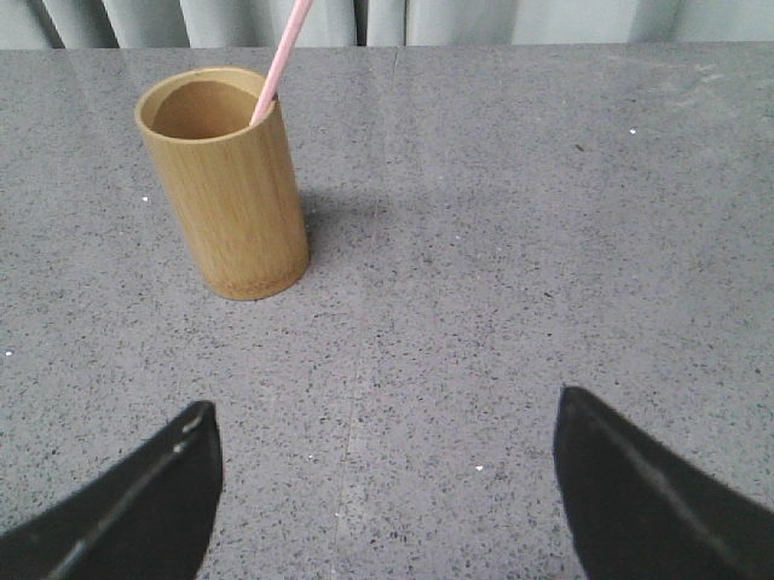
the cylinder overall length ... 149 millimeters
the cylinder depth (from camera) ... 330 millimeters
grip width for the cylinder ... 73 millimeters
